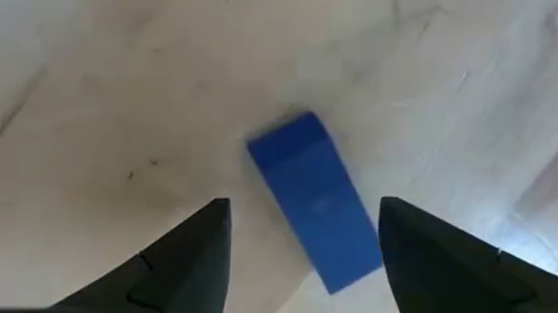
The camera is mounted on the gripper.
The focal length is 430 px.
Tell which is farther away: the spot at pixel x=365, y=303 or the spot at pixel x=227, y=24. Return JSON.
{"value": "spot at pixel x=365, y=303"}
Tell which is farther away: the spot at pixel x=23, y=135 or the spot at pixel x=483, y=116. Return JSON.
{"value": "spot at pixel x=483, y=116"}
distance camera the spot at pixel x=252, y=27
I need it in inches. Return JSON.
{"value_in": 4.1}
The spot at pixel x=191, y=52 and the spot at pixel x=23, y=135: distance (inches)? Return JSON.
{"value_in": 1.7}
